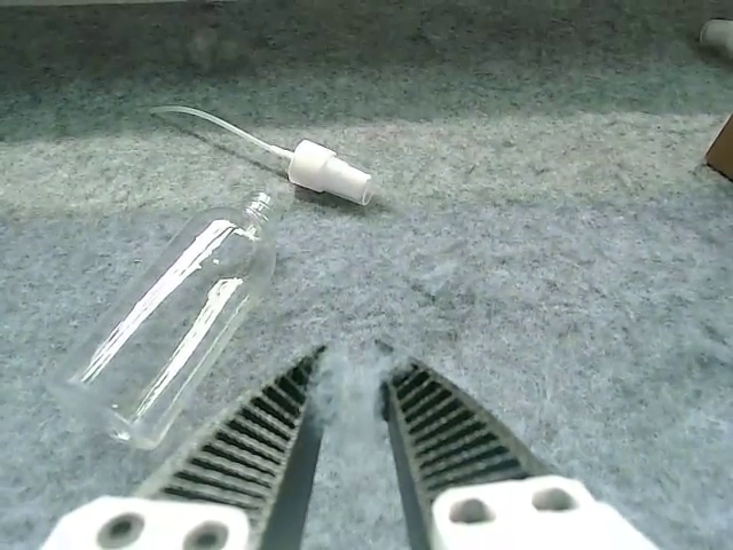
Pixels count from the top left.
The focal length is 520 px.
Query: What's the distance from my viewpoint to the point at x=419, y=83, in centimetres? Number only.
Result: 34.2
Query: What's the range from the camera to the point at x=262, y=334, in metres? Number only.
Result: 0.221
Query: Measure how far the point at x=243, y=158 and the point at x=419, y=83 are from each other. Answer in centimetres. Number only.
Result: 13.2
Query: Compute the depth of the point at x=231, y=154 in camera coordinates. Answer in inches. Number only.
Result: 11.5
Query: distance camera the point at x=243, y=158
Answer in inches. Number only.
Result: 11.4
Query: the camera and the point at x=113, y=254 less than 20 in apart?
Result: yes
